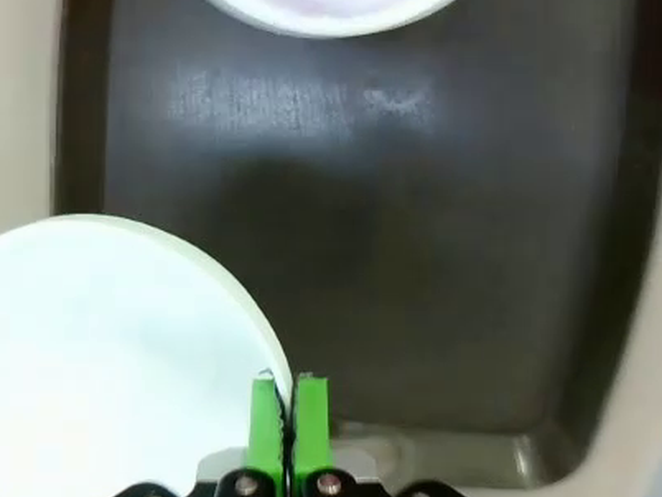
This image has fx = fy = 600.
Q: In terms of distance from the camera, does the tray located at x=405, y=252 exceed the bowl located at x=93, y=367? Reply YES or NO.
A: YES.
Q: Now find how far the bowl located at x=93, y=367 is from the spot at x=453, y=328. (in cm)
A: A string stretched from the spot at x=453, y=328 to the bowl located at x=93, y=367 would measure 18.8 centimeters.
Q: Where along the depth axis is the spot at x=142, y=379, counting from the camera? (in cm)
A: The spot at x=142, y=379 is at a depth of 17.2 centimeters.
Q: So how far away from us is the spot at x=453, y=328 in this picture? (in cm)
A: The distance from the camera to the spot at x=453, y=328 is 30.0 centimeters.
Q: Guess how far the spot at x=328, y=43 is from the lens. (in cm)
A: The distance from the camera to the spot at x=328, y=43 is 26.3 centimeters.
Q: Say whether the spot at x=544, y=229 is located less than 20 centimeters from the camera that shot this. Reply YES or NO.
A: NO.
